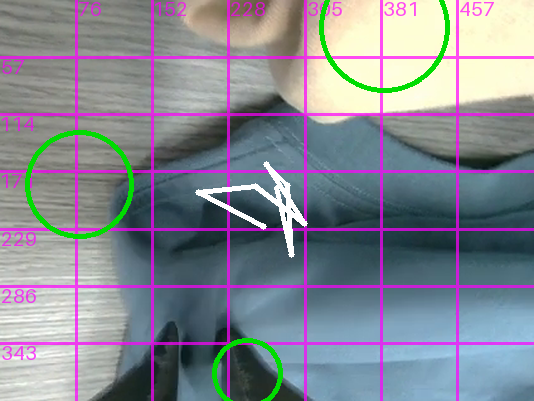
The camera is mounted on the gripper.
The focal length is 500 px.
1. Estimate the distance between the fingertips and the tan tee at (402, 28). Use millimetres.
approx. 98 mm
